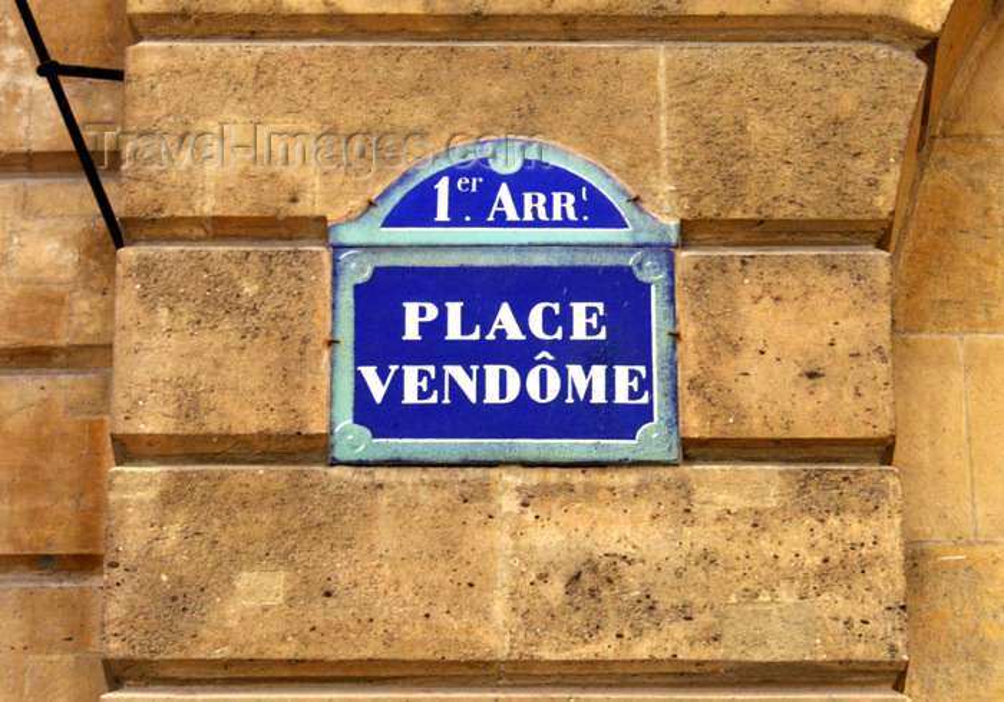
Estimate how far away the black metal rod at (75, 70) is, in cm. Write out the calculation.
Edge pixels: (36, 68), (124, 73)
Actual size: about 30.4 cm
Apparent size = sqrt((124 - 36)^2 + (73 - 68)^2) = 88 px
Focal length: about 1140 px
Depth = focal length * actual size / apparent size = 1140 * 30.4 / 88 = 393.8 cm
